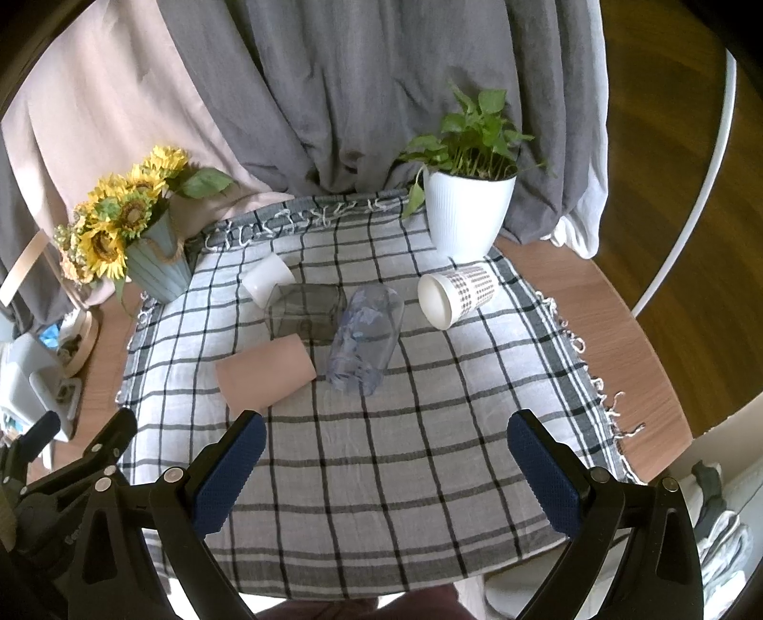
The checked cloth near (396, 489) is the target; the vertical direction the sunflower pot near (157, 263) needs to travel in the image is down.
The horizontal direction the sunflower pot near (157, 263) must move in the image to reach the white plant pot near (465, 210) is right.
Since the sunflower pot near (157, 263) won't move, the patterned cup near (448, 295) must go to the left in the image to meet it.
To place the sunflower pot near (157, 263) at the checked cloth near (396, 489), the robot would have to move it horizontally to the right in the image.
